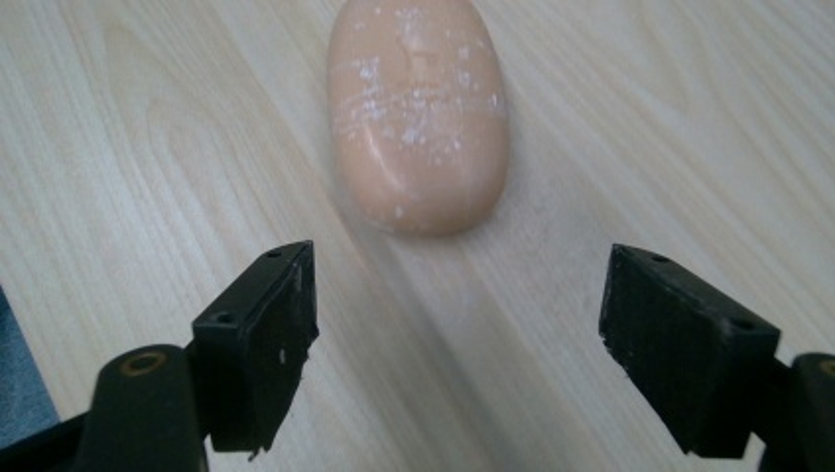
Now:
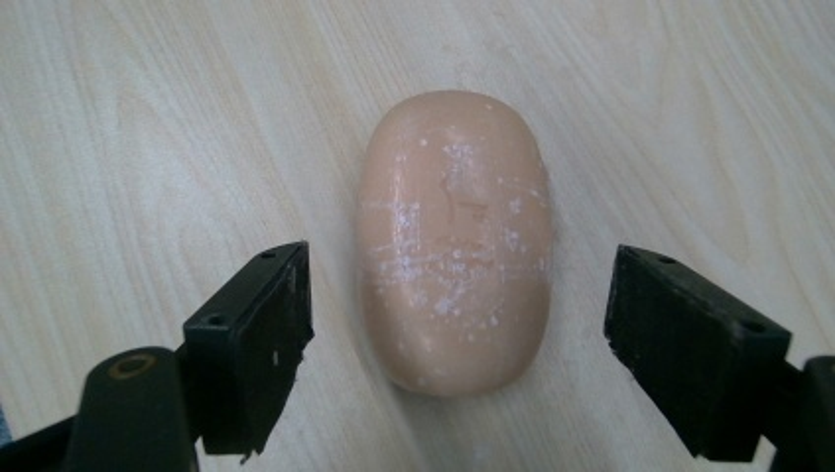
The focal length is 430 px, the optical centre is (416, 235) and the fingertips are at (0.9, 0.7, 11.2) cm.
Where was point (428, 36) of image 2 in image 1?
out of view
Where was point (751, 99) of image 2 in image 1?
out of view
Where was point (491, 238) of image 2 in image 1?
[446, 79]
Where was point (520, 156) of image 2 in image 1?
[464, 14]
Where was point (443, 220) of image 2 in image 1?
[401, 68]
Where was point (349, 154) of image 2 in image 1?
[316, 55]
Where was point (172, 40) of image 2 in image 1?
out of view
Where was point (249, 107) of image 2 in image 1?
[224, 27]
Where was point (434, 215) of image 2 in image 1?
[392, 65]
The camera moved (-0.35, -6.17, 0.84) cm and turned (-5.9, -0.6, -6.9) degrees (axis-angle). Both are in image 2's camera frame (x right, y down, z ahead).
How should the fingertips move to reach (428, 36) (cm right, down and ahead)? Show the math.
In image 1: out of view, so can't triangulate
Estimated depth ≈ 15.5 cm
Right of the camera = (x − centre x) × depth / focal length = (428 − 416) × 15.5 / 430 = 0.4 cm
Down from the camera = (y − centre y) × depth / focal length = (36 − 235) × 15.5 / 430 = -7.2 cm
Offset = (right, down, depth) − fingertips = (0.4, -7.2, 15.5) − (0.9, 0.7, 11.2) = (-0.5, -7.9, 4.3) cm
Is that point where the fingertips would close? no
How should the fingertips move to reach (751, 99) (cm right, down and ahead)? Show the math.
In image 1: out of view, so can't triangulate
Estimated depth ≈ 15.6 cm
Right of the camera ≈ 12.3 cm
Down from the camera ≈ -5.0 cm
Offset = (right, down, depth) − fingertips = (12.3, -5.0, 15.6) − (0.9, 0.7, 11.2) = (11.4, -5.7, 4.4) cm
Is that point where the fingertips would close? no
